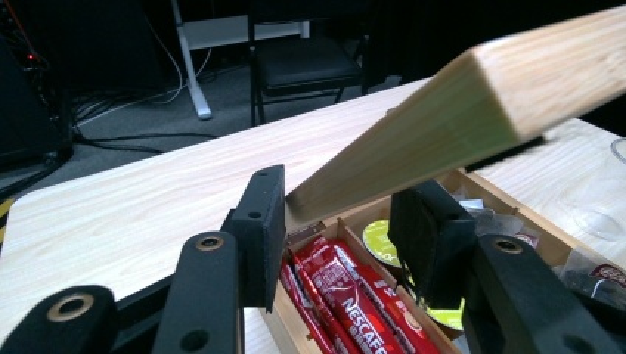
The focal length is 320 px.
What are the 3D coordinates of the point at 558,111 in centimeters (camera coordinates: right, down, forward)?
(3.1, -0.8, 4.0)

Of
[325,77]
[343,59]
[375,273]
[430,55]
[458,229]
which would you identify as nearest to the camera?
[458,229]

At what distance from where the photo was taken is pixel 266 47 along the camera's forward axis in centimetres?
137.4

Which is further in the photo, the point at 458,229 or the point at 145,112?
the point at 145,112

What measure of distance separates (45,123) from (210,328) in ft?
5.48

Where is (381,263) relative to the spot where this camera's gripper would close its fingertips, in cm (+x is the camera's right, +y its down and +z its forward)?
(4.0, 5.4, 11.6)

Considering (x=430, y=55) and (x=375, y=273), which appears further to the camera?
(x=430, y=55)

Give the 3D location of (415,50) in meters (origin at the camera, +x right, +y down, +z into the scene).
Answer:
(0.499, -0.616, 1.556)

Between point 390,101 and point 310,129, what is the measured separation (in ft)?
0.57

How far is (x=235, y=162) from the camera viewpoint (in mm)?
439

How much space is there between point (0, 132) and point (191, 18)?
1239 millimetres

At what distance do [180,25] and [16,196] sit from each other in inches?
44.94

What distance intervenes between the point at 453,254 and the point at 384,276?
0.522ft

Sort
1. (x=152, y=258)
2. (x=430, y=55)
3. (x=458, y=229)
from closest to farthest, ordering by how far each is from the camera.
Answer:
(x=458, y=229) → (x=152, y=258) → (x=430, y=55)

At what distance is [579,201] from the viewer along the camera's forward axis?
15.02 inches

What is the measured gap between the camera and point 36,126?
128.6 centimetres

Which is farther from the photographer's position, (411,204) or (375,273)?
(375,273)

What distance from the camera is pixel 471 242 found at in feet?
0.24

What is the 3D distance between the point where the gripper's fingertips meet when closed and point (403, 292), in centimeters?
13.2

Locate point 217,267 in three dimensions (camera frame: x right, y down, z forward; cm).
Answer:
(-1.9, 1.8, 6.3)

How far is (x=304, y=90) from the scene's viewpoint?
1.18m

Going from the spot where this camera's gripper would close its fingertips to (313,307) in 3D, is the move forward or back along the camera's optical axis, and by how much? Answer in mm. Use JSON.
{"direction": "forward", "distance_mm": 102}

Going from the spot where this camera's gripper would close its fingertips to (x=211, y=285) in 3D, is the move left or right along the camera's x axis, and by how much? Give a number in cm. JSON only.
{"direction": "left", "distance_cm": 2.8}

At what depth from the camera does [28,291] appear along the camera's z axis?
11.49 inches

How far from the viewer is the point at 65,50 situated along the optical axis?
157.8 cm

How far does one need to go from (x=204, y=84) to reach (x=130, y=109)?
473 millimetres

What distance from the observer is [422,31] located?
4.856 feet
